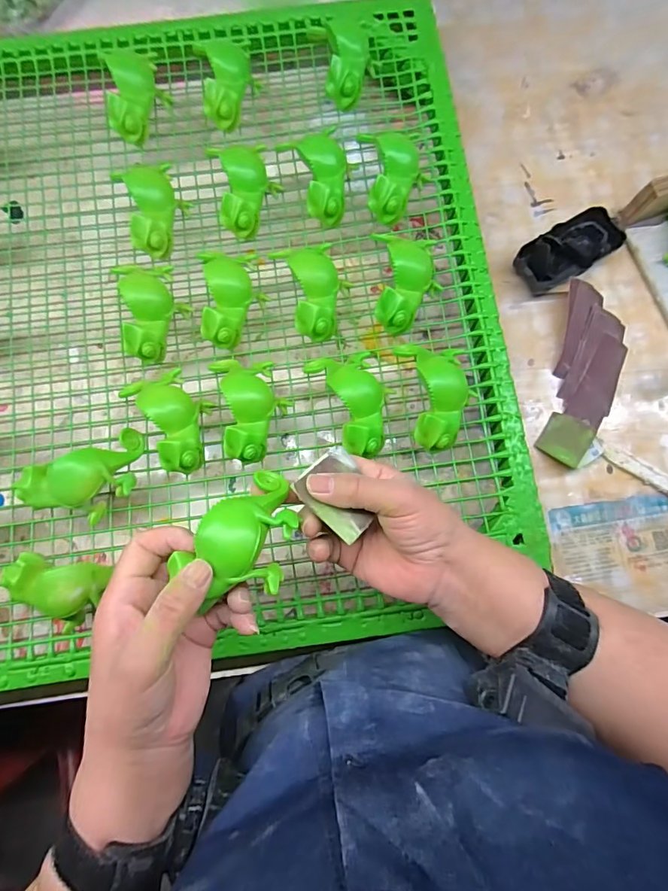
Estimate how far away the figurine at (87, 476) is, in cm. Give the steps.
Edge pixels: (13, 493), (145, 441)
True size ≈ 11.5 cm
Size in pixels = √((145 - 13)² + (493 - 441)²) = 142 px
Focal length ≈ 450 px
Depth = focal length × true size / size in pixels = 450 × 11.5 / 142 = 36.4 cm
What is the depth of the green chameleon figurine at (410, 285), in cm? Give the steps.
Edge pixels: (396, 235), (397, 335)
True size ≈ 8.6 cm
Size in pixels = √((397 - 396)² + (335 - 235)²) = 100 px
Depth = focal length × true size / size in pixels = 450 × 8.6 / 100 = 38.7 cm
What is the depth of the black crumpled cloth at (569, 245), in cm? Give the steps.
Edge pixels: (522, 279), (614, 221)
True size ≈ 11.1 cm
Size in pixels = √((614 - 522)² + (279 - 221)²) = 109 px
Depth = focal length × true size / size in pixels = 450 × 11.1 / 109 = 45.8 cm
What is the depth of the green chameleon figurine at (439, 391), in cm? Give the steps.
Edge pixels: (417, 345), (441, 451)
True size ≈ 9.0 cm
Size in pixels = √((441 - 417)² + (451 - 345)²) = 109 px
Depth = focal length × true size / size in pixels = 450 × 9.0 / 109 = 37.2 cm
